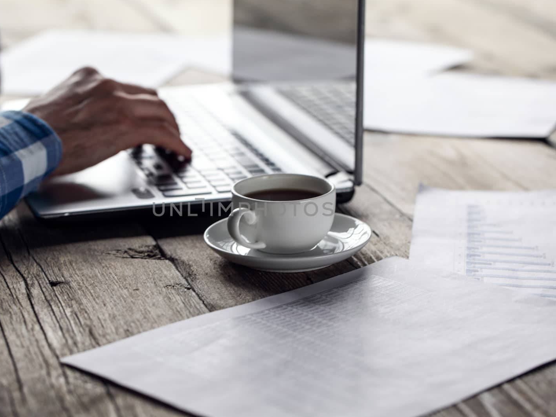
How much is the distance from the white saucer at x=306, y=261 to the white coffee cup at x=281, y=214? Reply in plain English.
I'd say 45 mm.
Estimate how far from the lens the laptop keyboard at x=206, y=156 is. Reply in plain English.
The depth is 1114 mm.
What distance separates the white coffee cup from the camera? Reply in plain English.
Estimated at 879 mm.
